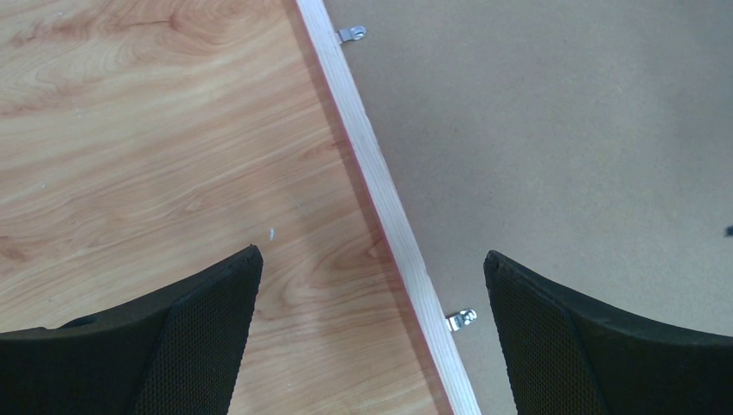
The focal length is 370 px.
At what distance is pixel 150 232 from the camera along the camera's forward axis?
0.21 meters

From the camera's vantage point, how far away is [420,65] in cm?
22.1

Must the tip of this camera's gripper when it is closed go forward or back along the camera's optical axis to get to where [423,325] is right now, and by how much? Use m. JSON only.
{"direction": "forward", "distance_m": 0.056}

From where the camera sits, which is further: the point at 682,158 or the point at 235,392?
the point at 682,158

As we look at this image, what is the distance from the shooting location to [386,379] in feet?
0.70

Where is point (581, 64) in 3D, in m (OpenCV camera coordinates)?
(0.128, -0.091, 0.228)

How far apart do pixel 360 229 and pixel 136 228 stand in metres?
0.13

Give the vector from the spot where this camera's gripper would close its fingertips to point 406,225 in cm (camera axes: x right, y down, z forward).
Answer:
(2.0, -1.1, 6.1)

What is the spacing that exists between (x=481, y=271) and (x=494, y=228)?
26mm

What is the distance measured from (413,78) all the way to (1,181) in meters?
0.24

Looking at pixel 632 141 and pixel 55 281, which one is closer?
pixel 55 281

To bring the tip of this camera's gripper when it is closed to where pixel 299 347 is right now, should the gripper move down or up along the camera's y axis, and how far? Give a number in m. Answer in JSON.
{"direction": "down", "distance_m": 0.058}

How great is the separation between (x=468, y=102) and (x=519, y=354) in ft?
0.50

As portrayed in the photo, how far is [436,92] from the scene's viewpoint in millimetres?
220

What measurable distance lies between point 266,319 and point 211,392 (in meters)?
0.10

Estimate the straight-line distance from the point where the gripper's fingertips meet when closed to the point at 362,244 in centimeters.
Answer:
6.9

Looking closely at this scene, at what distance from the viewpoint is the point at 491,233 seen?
21.5cm

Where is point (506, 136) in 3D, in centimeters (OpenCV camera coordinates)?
(7.9, -4.5, 22.1)

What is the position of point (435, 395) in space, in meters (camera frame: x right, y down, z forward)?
(0.036, 0.106, 0.214)

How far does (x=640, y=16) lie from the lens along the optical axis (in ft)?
0.77

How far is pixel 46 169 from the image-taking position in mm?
209

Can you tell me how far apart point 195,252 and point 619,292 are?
24.7 centimetres

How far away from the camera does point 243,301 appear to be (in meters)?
0.13

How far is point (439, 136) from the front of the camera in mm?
218
